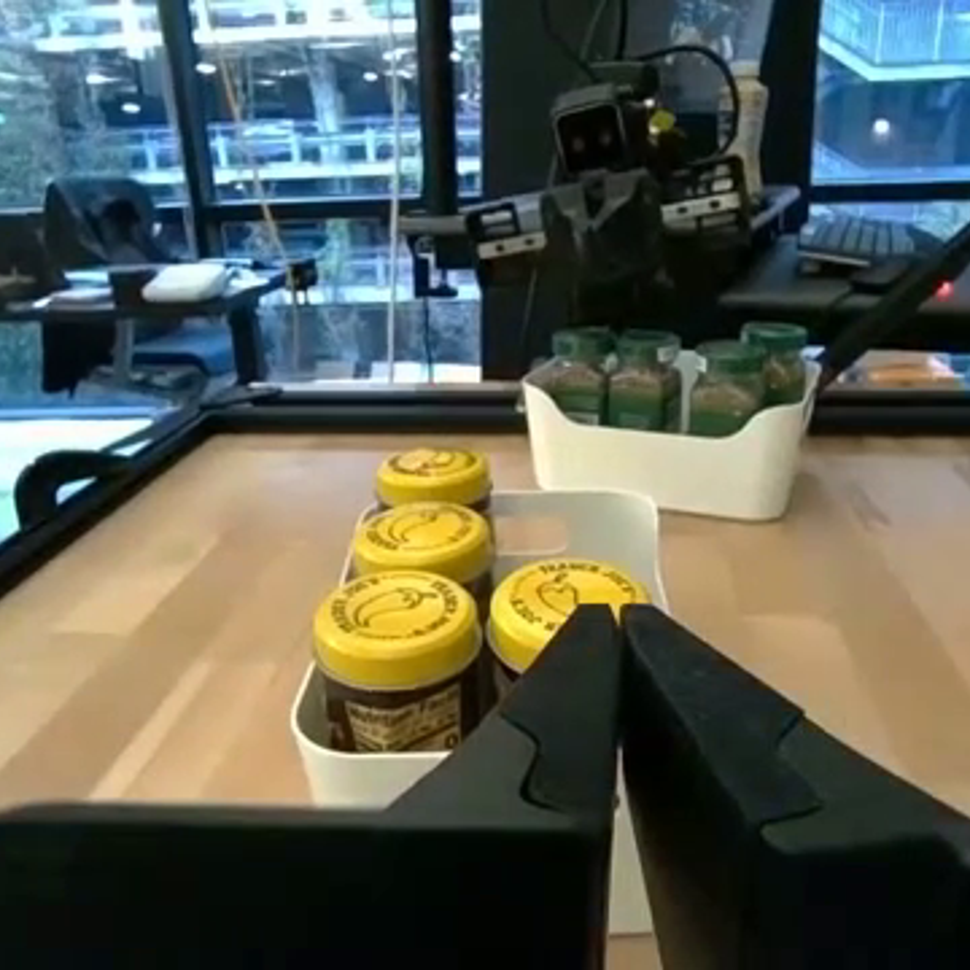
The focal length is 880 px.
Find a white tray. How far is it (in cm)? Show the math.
Location: (712, 475)
Edge pixels: (530, 450), (797, 455)
Size in the image = √((797 − 530)² + (455 − 450)²) = 267 px
True size ≈ 18.0 cm
Depth = focal length × true size ÷ size in the image = 880 × 18.0 ÷ 267 = 59.3 cm
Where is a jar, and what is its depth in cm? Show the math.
Location: (397, 621)
Edge pixels: (397, 572), (397, 750)
Size in the image = 750 − 572 = 178 px
True size ≈ 5.5 cm
Depth = focal length × true size ÷ size in the image = 880 × 5.5 ÷ 178 = 27.2 cm
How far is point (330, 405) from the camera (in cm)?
83.5
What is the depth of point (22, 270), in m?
2.19
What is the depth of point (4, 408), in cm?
338.1
